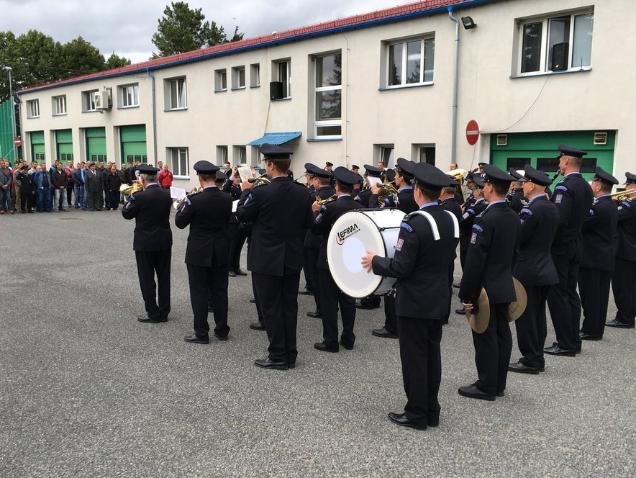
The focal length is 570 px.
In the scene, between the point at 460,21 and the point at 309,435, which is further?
the point at 460,21

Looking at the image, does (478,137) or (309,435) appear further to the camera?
(478,137)

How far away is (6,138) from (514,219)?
4458cm

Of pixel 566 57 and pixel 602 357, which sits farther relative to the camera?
pixel 566 57

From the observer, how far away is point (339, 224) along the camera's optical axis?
4.81m

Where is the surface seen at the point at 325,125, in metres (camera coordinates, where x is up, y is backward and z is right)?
(3.93, -19.73, 0.26)

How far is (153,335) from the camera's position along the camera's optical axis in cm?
642

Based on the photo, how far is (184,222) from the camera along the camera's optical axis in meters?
6.18

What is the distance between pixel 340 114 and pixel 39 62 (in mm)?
53163

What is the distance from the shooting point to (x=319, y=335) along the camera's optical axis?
21.6 ft

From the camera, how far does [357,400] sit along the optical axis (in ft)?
15.2

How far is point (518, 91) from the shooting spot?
1411 centimetres

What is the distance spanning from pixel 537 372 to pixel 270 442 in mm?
2771

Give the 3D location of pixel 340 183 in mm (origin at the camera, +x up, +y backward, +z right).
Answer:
(593, -6051, 242)

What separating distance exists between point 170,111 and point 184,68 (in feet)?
7.08

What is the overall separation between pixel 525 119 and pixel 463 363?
10.2 meters

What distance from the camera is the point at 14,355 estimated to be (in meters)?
5.64

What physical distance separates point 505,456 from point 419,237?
154cm

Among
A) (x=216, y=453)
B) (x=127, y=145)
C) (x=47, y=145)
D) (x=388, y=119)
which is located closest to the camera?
(x=216, y=453)

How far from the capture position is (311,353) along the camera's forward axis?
5918 mm

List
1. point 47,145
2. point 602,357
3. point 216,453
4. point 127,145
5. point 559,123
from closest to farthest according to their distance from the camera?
1. point 216,453
2. point 602,357
3. point 559,123
4. point 127,145
5. point 47,145

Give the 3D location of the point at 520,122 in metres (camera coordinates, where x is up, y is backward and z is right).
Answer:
(2.90, -14.15, 5.06)

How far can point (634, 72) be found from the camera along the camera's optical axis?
12.2 metres
